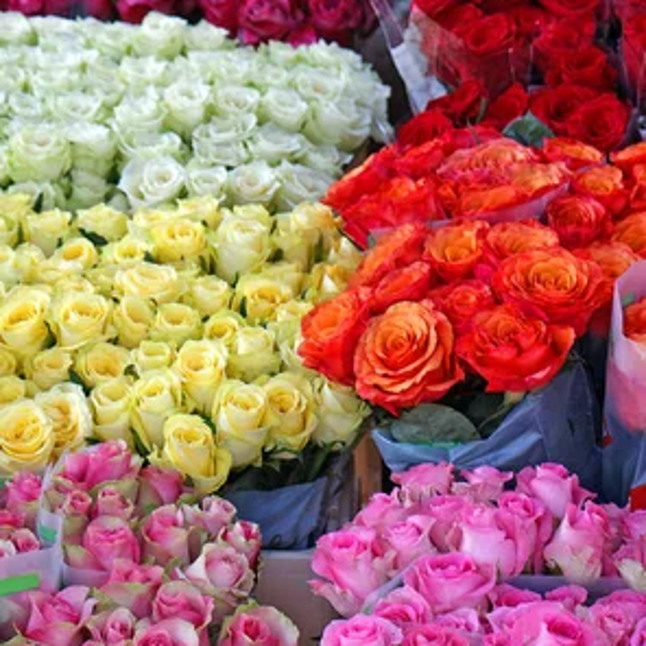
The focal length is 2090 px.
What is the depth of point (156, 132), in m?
1.800
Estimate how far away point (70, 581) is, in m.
1.300
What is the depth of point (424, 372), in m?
1.347
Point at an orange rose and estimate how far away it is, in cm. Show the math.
Pixel: (513, 350)
Edges: (459, 348), (568, 352)
Apparent size = √((568 − 459)² + (352 − 348)²) = 109 px
Real size ≈ 7.1 cm
Depth = focal length × real size ÷ apparent size = 2090 × 7.1 ÷ 109 = 136.1 cm
